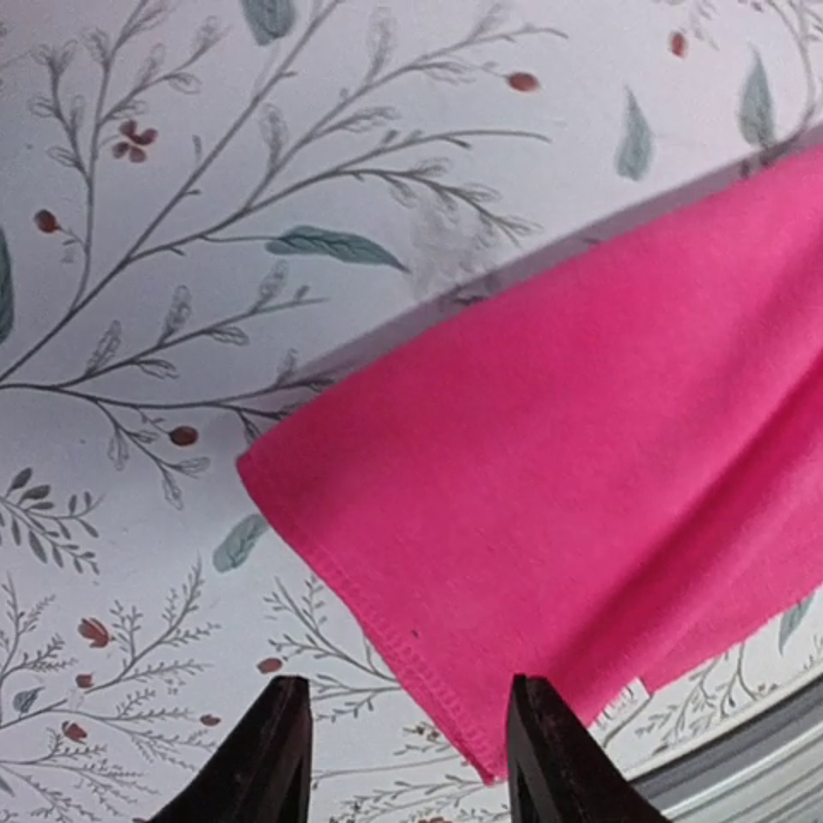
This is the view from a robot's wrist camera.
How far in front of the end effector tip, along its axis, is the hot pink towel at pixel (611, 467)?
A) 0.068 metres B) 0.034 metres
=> A) 0.068 metres
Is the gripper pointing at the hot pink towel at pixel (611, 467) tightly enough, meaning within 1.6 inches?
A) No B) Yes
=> A) No
